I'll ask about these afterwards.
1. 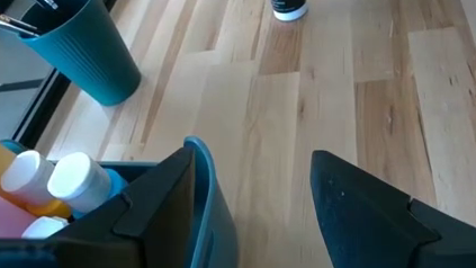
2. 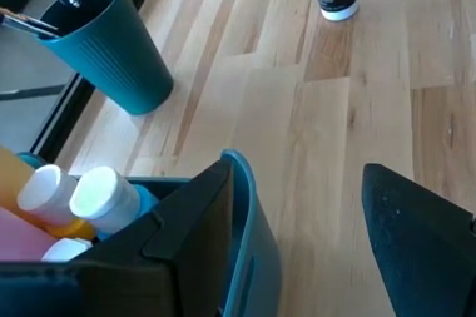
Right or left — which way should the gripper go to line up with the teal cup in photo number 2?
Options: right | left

left

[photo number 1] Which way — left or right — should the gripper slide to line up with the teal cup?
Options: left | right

left

